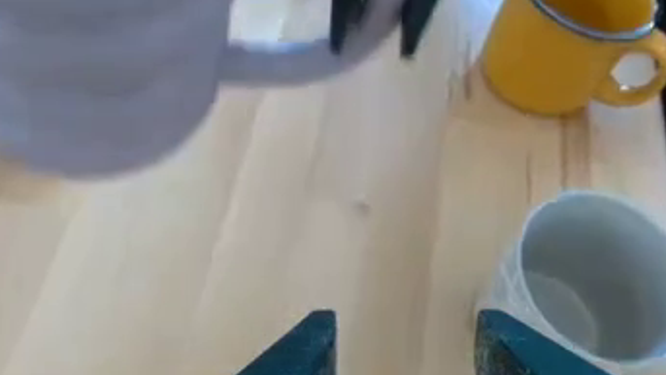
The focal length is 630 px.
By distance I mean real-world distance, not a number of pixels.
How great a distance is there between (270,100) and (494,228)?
7.52 inches

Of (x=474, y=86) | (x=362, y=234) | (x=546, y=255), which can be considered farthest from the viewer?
(x=474, y=86)

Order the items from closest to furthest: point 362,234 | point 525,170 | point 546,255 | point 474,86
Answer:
point 546,255 → point 362,234 → point 525,170 → point 474,86

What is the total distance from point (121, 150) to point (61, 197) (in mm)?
275

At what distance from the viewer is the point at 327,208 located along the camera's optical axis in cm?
43.7

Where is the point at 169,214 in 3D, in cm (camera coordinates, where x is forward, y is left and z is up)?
(41.7, 10.7, -1.8)

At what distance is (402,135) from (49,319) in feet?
0.90

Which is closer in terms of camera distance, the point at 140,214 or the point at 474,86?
the point at 140,214

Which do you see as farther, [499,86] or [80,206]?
[499,86]

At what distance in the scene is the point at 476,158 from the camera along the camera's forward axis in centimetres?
48.2

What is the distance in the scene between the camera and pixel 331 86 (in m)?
0.50

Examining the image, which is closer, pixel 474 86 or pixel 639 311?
pixel 639 311

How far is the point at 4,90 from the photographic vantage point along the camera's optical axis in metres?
0.14

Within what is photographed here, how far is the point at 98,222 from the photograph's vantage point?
406mm

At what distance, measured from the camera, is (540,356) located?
0.08 meters

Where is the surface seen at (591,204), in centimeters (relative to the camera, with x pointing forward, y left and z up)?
(35.7, -14.8, -1.0)

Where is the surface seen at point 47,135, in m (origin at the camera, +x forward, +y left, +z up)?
(0.155, 0.070, 0.013)

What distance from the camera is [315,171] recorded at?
0.45 metres

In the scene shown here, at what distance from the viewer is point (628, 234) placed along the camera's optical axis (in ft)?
1.18

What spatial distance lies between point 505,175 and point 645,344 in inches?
6.64

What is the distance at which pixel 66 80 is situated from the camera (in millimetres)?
142

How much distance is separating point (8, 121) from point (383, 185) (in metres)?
0.32

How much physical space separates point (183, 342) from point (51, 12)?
27.9 centimetres
